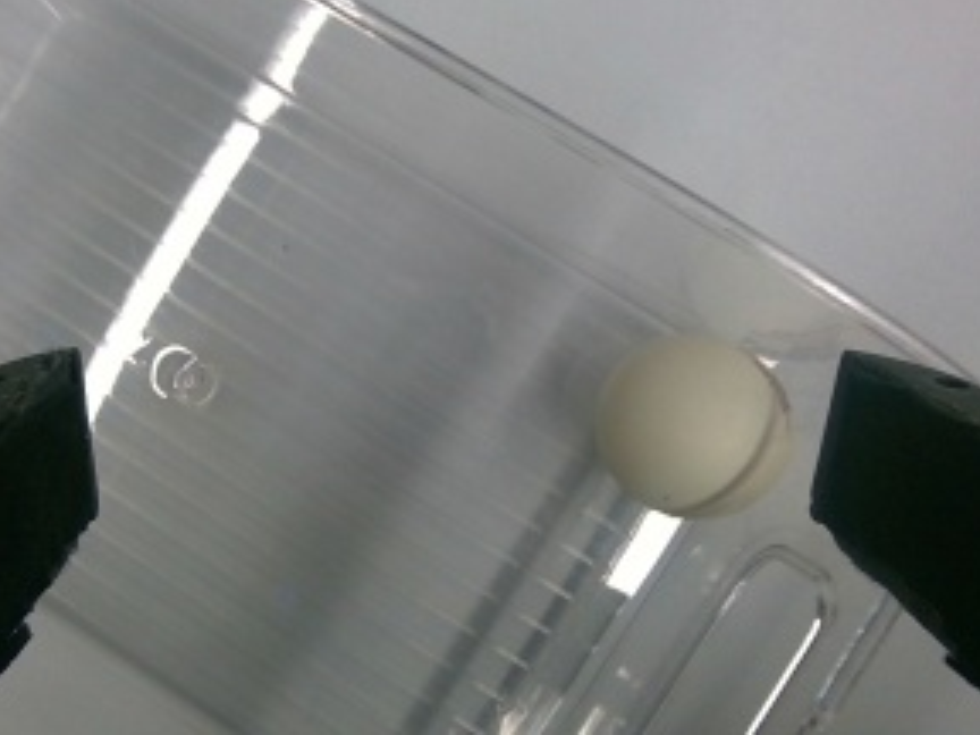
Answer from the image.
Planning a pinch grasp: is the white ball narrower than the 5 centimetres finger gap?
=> yes
